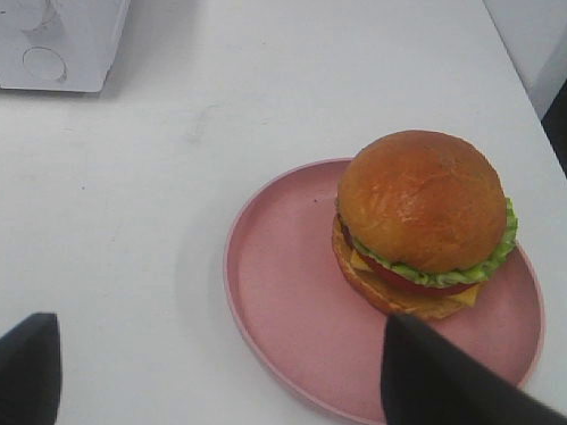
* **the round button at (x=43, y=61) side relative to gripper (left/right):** left
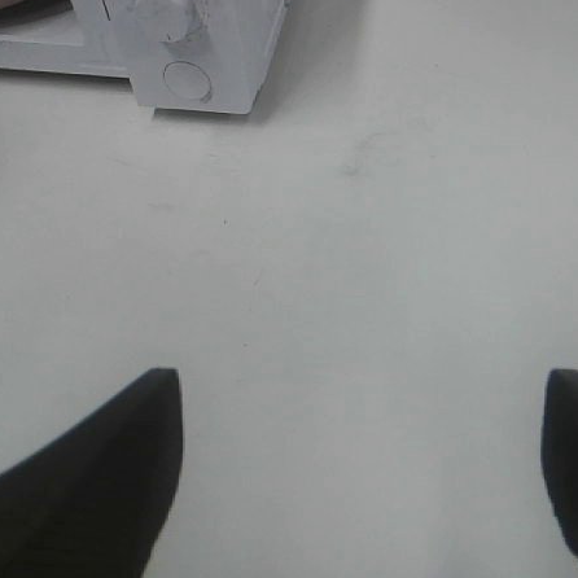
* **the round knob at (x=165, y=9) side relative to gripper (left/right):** left
